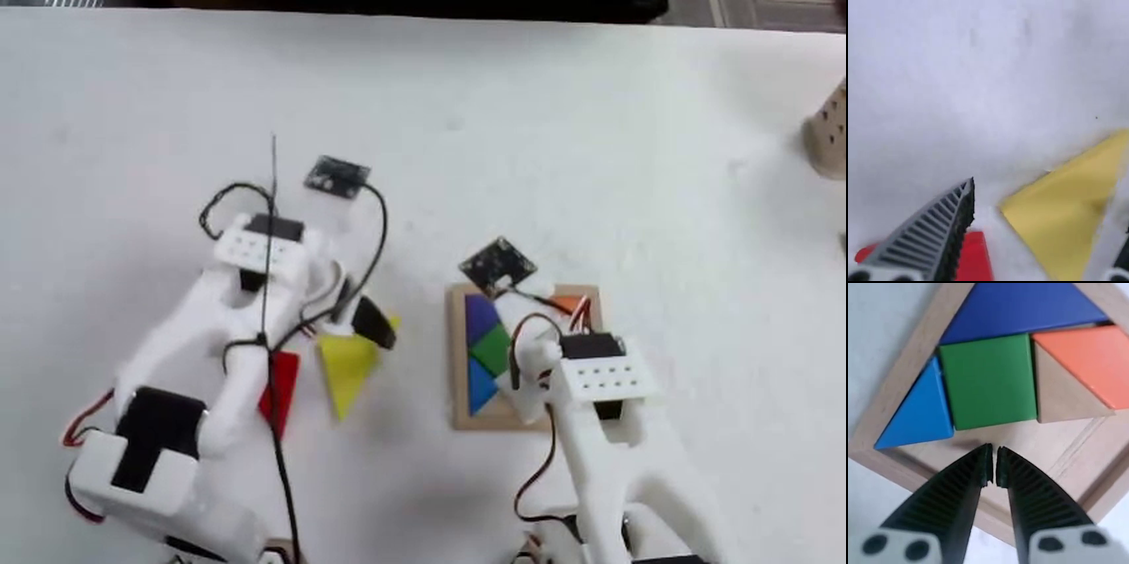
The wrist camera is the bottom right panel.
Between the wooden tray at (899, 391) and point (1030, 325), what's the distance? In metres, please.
0.061m
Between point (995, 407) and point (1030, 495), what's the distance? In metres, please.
0.040m
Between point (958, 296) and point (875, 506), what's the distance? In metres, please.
0.107m
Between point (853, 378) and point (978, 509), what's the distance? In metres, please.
0.085m
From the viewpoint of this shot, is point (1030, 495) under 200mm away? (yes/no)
yes
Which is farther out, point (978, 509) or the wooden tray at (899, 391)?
point (978, 509)
